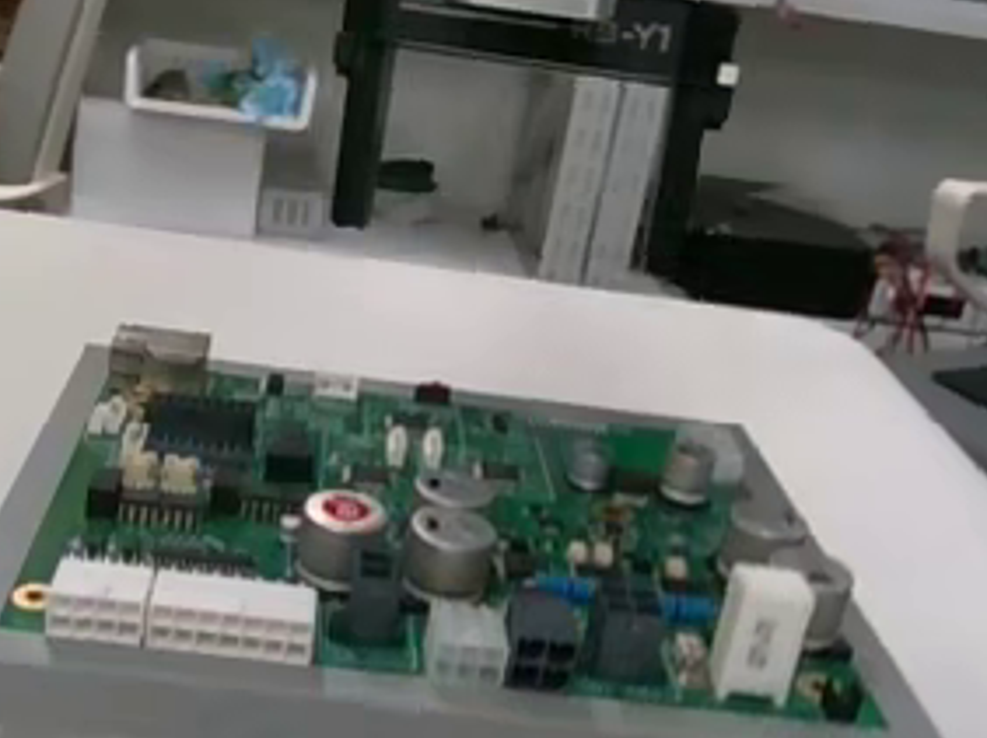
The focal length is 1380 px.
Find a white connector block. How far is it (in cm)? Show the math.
Pixel: (764, 627)
Endpoints: (747, 693), (777, 567)
Apparent span = √((777 − 747)² + (693 − 567)²) = 130 px
Physical span ≈ 2.5 cm
Depth = focal length × physical span / apparent span = 1380 × 2.5 / 130 = 26.5 cm
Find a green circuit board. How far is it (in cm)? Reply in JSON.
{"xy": [232, 473], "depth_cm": 32.9}
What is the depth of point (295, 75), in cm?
281.3
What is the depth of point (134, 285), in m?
0.890
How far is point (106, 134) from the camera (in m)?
2.800
